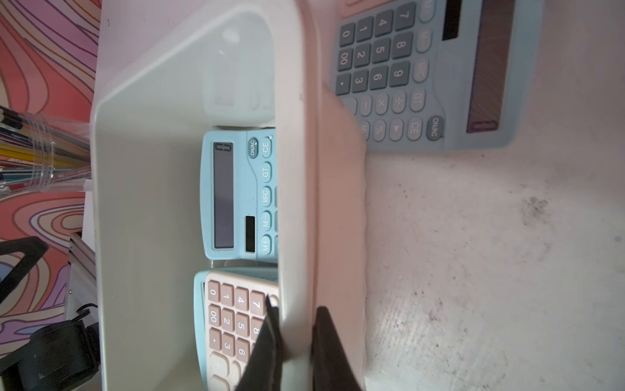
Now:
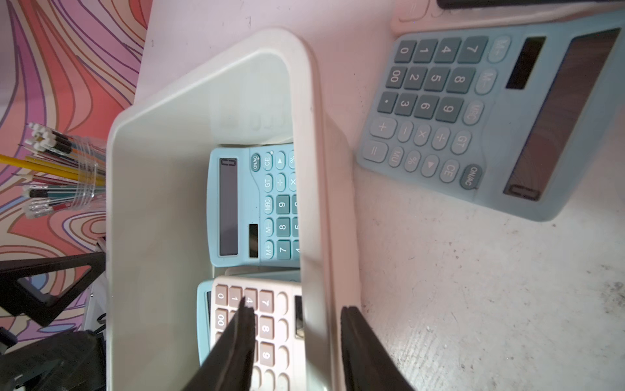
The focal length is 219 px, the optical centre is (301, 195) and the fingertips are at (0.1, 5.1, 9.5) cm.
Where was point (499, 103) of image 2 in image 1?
[441, 55]
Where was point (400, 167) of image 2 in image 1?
[370, 139]
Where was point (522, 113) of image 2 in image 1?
[462, 58]
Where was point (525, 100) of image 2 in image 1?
[462, 45]
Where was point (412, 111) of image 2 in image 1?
[367, 85]
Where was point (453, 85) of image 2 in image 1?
[397, 51]
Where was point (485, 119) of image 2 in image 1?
[433, 72]
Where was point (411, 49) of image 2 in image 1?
[352, 31]
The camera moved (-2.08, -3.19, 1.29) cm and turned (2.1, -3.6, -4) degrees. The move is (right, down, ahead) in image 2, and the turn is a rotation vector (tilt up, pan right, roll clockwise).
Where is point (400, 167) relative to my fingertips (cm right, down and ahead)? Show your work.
In image 1: (370, 139)
Lens distortion: small, but non-square pixels can throw off triangulation
Estimated depth ≈ 20.0 cm
Right of the camera ≈ 9.1 cm
Down from the camera ≈ -2.4 cm
Offset = (right, down, depth) − fingertips = (9.1, -2.4, 20.0) − (0.1, 5.1, 9.5) = (9.0, -7.5, 10.5) cm
If I closed now, would that point be between the fingertips? no
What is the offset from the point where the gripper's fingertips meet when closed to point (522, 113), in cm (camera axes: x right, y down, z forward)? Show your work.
In image 1: (462, 58)
Lens distortion: small
With the camera's turn undone = (462, 58) rotated by (-2.1, 3.6, 4) degrees = (490, 75)
Disparity in y = 75 − 113 = -38 px
Pixels from centre = 75 − 195 = -120 px
Depth = (focal length × move down − pixels from centre × move ahead) ÷ disparity = (219 × (-3.19) − (-120) × 1.29) ÷ (-38) = (-698.61 − (-154.8)) ÷ (-38) = -543.81 ÷ (-38) = 14.3 cm
Right of the camera ≈ 14.5 cm
Down from the camera ≈ -5.0 cm
Offset = (right, down, depth) − fingertips = (14.5, -5.0, 14.3) − (0.1, 5.1, 9.5) = (14.4, -10.1, 4.8) cm
If I closed now, would that point be between the fingertips? no
